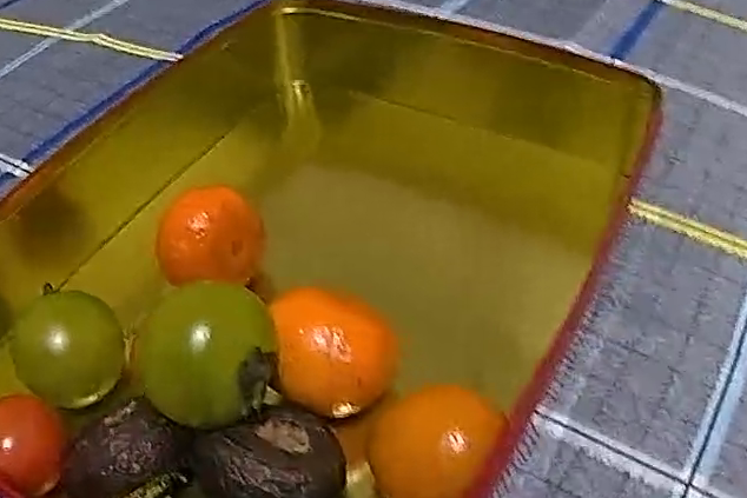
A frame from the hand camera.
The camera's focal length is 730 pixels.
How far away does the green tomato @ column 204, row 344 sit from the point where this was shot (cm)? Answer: In this image, the depth of the green tomato @ column 204, row 344 is roughly 17.0 centimeters.
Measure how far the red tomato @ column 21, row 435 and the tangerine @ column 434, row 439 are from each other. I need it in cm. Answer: The tangerine @ column 434, row 439 lies at a distance from the red tomato @ column 21, row 435 of about 11.2 centimeters.
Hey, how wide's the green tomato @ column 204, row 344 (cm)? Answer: The real-world width of the green tomato @ column 204, row 344 is close to 3.5 centimeters.
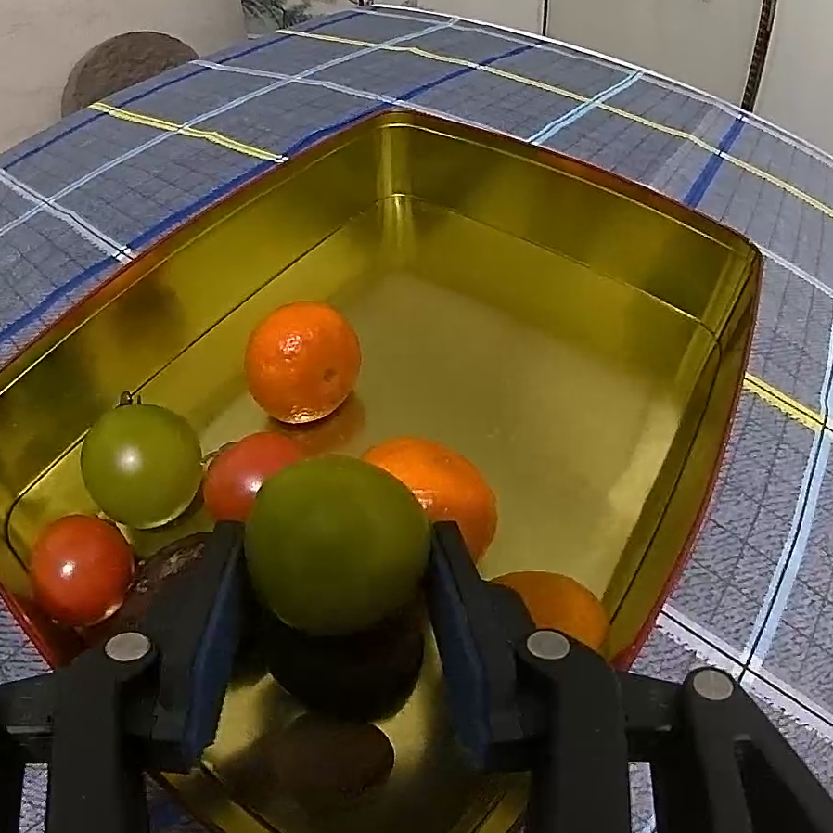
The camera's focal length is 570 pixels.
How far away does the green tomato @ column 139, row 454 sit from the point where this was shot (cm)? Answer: In this image, the depth of the green tomato @ column 139, row 454 is roughly 15.1 centimeters.
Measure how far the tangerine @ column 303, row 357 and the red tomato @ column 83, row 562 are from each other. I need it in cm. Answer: The red tomato @ column 83, row 562 lies at a distance from the tangerine @ column 303, row 357 of about 8.5 centimeters.
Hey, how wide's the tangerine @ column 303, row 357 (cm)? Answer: The real-world width of the tangerine @ column 303, row 357 is close to 3.7 centimeters.
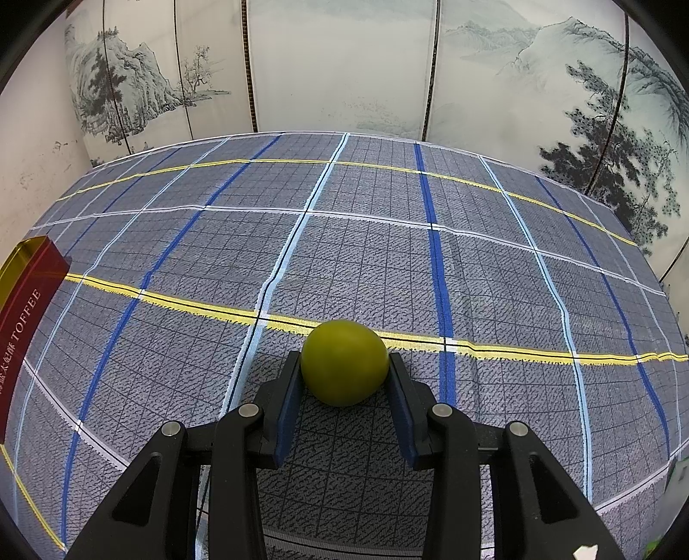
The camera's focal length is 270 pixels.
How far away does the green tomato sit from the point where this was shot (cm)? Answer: In this image, the depth of the green tomato is roughly 9.7 centimeters.
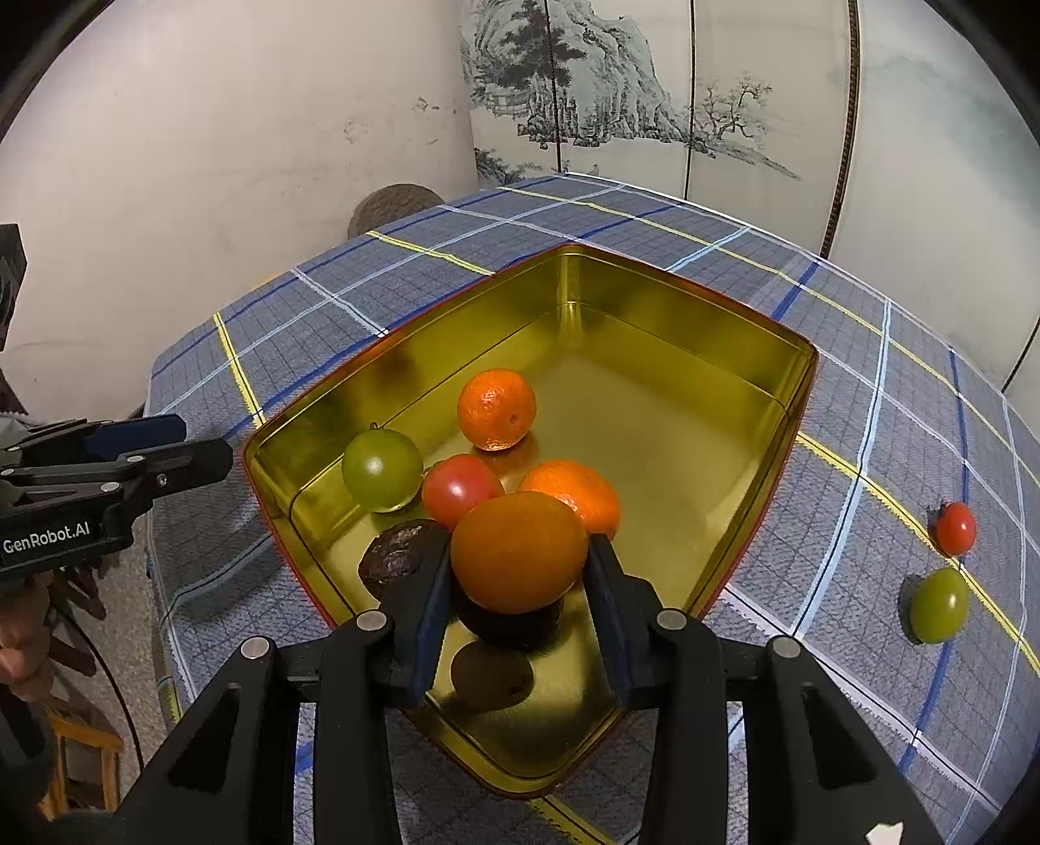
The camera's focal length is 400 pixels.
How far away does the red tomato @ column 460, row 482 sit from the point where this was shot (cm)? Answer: In this image, the depth of the red tomato @ column 460, row 482 is roughly 15.3 centimeters.
